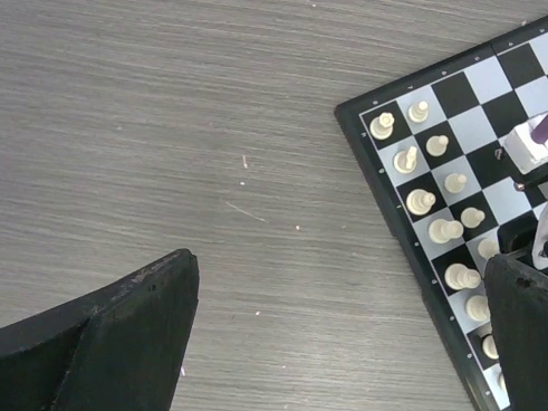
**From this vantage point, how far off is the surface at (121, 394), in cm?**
About 10.5 cm.

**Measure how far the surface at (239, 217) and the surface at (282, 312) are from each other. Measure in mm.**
About 81 mm.

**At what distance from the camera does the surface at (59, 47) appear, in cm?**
About 40.8 cm.

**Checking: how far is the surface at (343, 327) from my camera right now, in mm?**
About 375 mm.

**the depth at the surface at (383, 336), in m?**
About 0.373 m.

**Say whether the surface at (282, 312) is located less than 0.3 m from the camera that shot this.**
No.

